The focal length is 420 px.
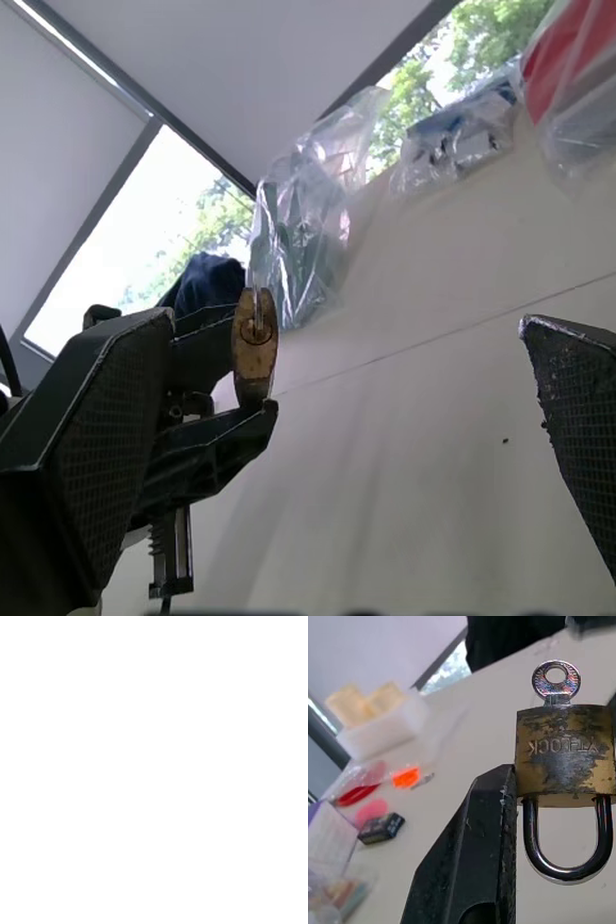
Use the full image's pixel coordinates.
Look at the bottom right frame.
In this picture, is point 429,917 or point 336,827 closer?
point 429,917

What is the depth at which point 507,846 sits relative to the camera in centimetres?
7.1

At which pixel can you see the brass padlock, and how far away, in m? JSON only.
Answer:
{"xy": [566, 754], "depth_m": 0.098}

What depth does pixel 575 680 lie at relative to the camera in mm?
110

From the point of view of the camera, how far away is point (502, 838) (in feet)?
0.23

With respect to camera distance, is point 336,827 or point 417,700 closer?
point 336,827

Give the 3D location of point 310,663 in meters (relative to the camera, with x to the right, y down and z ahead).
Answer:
(-0.333, -0.239, 0.980)

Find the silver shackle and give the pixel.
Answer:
(566, 844)

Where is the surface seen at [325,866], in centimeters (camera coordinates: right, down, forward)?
(-11.6, 8.4, 39.0)

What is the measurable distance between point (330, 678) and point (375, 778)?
531 millimetres

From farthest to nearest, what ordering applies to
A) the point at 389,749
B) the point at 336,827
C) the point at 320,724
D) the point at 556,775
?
1. the point at 320,724
2. the point at 389,749
3. the point at 336,827
4. the point at 556,775

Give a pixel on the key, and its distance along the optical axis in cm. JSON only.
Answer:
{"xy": [558, 682], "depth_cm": 11.2}

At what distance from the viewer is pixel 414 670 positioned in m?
1.22

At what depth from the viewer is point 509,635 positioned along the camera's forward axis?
2.767 feet

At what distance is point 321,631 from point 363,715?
0.46m

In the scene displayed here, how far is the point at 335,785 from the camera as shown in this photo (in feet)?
2.10

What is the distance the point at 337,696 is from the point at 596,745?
612 mm

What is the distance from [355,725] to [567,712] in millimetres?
591

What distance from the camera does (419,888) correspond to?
67 millimetres

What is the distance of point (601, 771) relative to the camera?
0.10m
